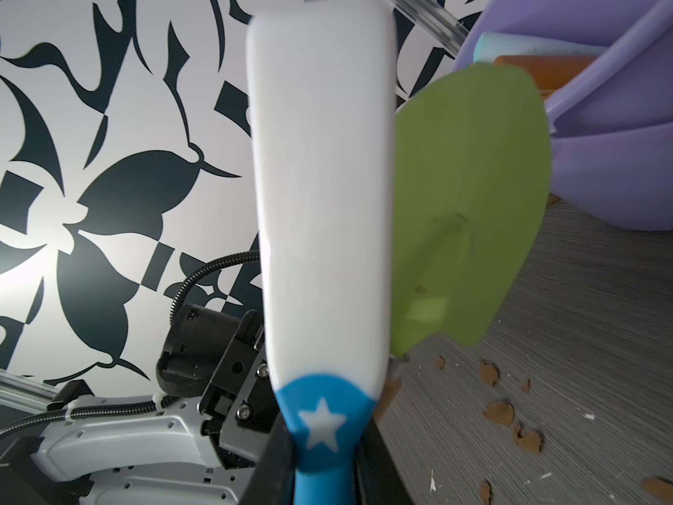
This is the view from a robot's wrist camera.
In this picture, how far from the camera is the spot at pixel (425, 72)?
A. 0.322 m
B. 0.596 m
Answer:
B. 0.596 m
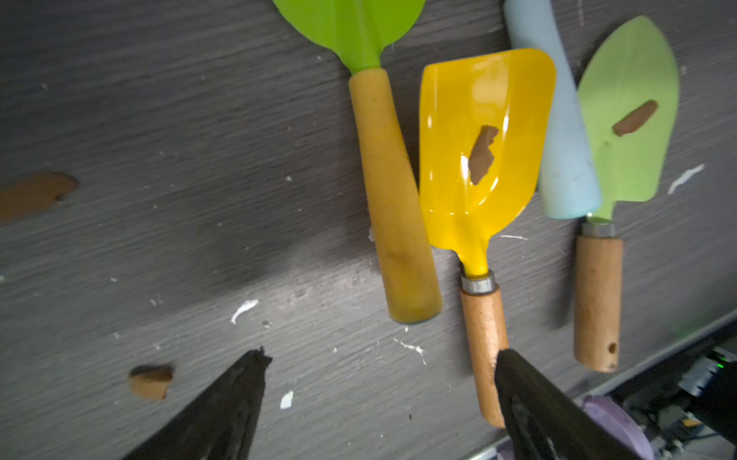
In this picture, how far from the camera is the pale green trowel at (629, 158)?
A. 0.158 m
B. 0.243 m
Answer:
A. 0.158 m
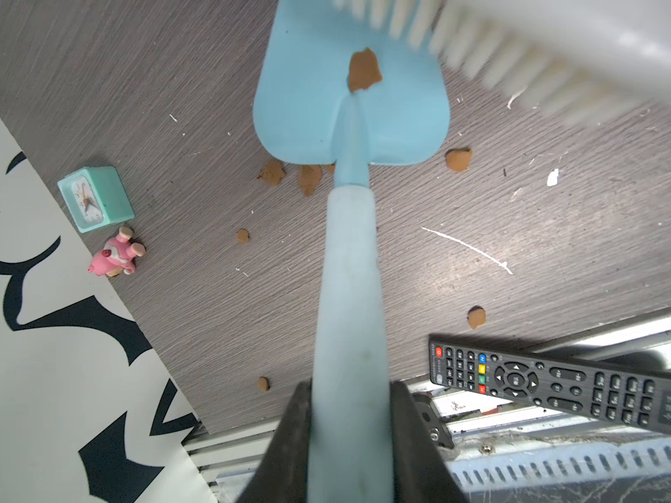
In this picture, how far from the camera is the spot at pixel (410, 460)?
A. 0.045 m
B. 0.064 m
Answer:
B. 0.064 m
